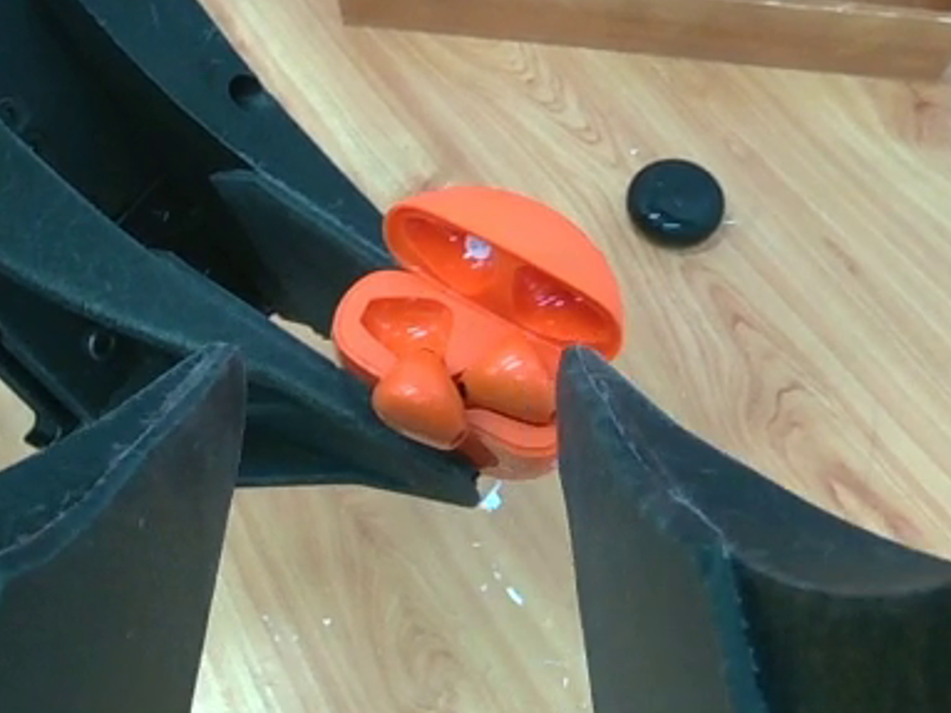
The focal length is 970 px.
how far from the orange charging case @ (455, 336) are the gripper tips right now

24 mm

